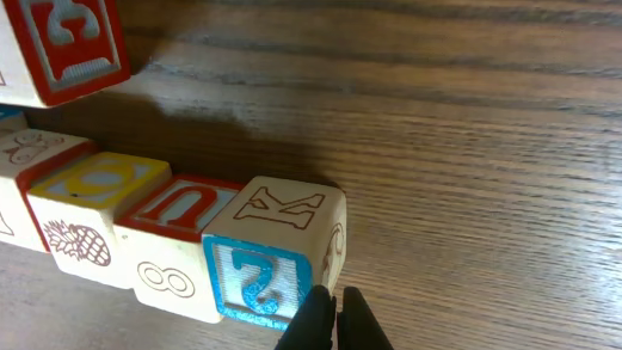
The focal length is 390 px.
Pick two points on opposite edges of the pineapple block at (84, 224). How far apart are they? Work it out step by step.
Actual span ≈ 3.9 cm
Edges: (67, 273), (110, 153)
Span in the image = sqrt((110 - 67)^2 + (273 - 153)^2) = 127 px
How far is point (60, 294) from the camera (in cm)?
19.4
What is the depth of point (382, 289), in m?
0.127
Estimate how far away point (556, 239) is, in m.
0.101
